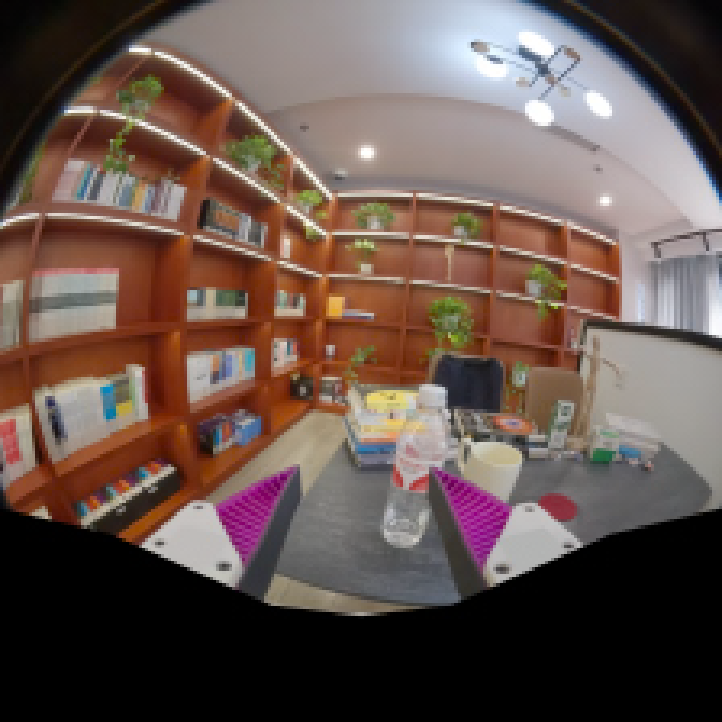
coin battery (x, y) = not in view
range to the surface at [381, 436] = 55 cm
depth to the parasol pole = no parasol pole in this image
